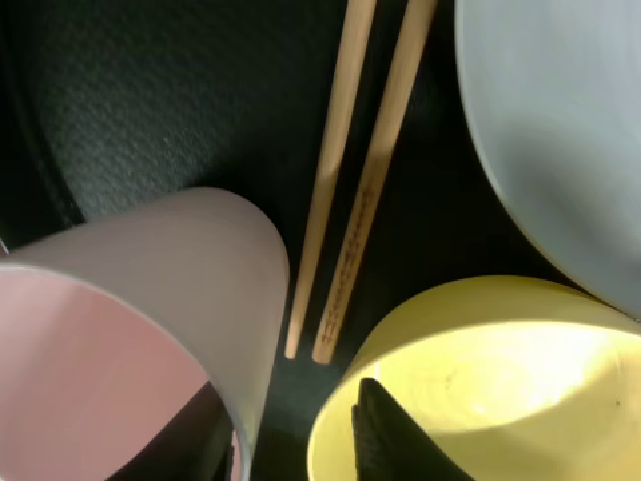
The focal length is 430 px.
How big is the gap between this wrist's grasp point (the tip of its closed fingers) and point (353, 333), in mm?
74

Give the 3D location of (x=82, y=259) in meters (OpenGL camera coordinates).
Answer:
(-0.043, -0.003, -0.075)

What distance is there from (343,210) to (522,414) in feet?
0.335

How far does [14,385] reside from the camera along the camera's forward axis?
0.102 m

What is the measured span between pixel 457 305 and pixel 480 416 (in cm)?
7.0

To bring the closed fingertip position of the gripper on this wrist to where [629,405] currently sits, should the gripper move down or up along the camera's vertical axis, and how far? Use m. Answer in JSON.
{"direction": "down", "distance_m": 0.020}

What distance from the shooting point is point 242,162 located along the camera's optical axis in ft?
0.484

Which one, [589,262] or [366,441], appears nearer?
[366,441]

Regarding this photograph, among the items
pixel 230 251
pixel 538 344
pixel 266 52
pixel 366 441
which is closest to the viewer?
pixel 366 441

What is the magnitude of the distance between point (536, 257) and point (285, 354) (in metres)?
0.099

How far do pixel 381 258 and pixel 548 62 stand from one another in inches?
2.94

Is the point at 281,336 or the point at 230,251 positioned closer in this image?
the point at 230,251

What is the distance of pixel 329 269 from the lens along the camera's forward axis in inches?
6.11

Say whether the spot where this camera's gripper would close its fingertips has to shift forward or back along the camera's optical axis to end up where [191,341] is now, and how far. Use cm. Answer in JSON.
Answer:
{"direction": "back", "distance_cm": 2.0}

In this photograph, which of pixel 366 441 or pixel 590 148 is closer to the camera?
pixel 366 441

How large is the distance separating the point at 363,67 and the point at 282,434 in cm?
15.6

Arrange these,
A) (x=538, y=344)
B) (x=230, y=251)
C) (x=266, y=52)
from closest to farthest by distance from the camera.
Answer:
(x=230, y=251)
(x=266, y=52)
(x=538, y=344)

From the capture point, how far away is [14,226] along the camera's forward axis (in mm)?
160

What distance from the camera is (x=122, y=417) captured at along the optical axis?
0.116m

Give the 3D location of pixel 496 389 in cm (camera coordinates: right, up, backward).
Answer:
(6.4, -5.5, -16.3)

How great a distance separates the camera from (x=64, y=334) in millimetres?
112

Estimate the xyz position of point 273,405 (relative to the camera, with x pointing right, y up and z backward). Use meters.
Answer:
(-0.021, -0.073, -0.190)

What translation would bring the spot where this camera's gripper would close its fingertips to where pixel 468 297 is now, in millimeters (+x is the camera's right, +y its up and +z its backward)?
(49, 18, -33)

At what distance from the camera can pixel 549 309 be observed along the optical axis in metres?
0.110

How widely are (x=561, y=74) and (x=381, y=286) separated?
3.28 inches

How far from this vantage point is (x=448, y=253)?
14.7cm

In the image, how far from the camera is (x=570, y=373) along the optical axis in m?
0.154
